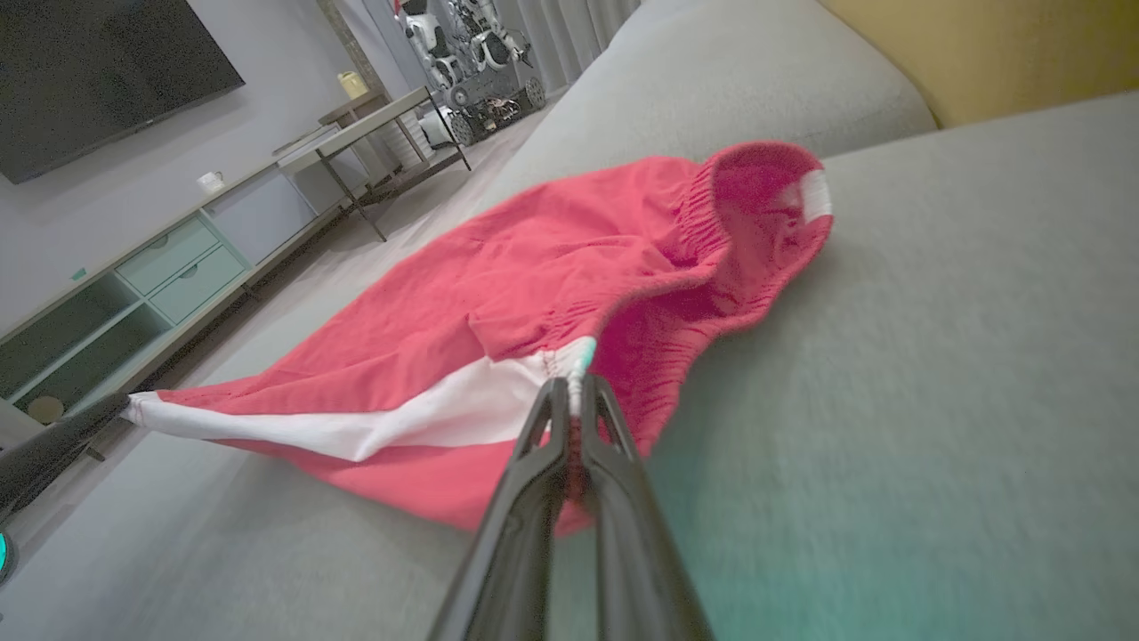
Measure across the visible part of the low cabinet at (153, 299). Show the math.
Physical size ~ 39.2 cm
Edges: (122, 255), (184, 343)
Size in pixels = sqrt((184 - 122)**2 + (343 - 255)**2) = 108 px
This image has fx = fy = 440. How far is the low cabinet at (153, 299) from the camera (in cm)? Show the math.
Distance = focal length * physical size / size in pixels = 440 * 39.2 / 108 = 159.7 cm
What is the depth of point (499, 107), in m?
2.964
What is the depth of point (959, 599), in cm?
9.5
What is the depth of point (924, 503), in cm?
11.0
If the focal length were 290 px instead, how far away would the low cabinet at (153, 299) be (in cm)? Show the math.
Distance = focal length * physical size / size in pixels = 290 * 39.2 / 108 = 105.3 cm
